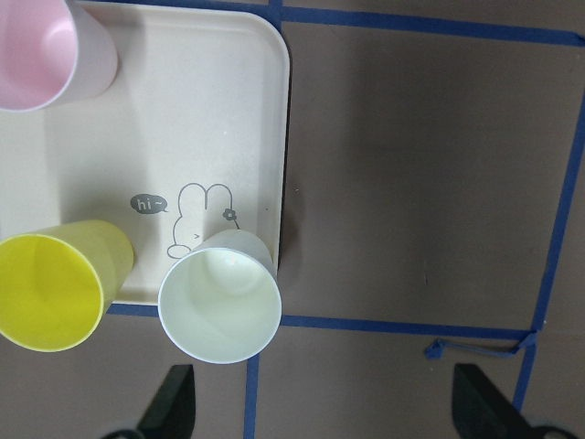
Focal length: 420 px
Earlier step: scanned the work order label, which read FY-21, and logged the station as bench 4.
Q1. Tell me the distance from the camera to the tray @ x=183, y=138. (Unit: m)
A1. roughly 0.318 meters

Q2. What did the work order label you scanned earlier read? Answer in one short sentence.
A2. The work order label read FY-21.

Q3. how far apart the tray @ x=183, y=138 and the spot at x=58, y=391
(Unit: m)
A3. roughly 0.251 meters

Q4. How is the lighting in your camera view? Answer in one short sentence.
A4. The lighting is fairly dim and soft, but everything is still easy to make out.

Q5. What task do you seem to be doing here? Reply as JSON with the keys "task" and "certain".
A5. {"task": "moving or arranging cups on or around a tray", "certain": false}

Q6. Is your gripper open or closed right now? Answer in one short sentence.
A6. It looks open, with its two dark fingers set wide apart.

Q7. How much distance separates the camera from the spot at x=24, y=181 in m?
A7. roughly 0.324 meters

